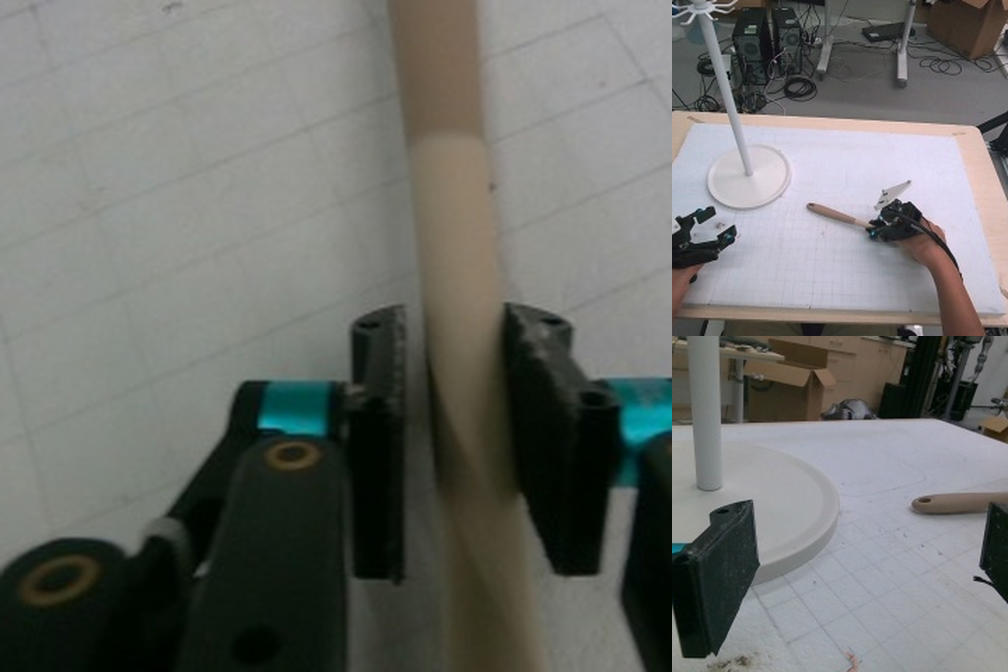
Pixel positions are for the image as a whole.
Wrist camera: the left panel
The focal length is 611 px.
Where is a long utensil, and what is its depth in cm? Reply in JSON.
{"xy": [446, 183], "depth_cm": 10.0}
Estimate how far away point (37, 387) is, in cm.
11.5
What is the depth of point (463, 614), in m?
0.086
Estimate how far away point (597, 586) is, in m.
0.096
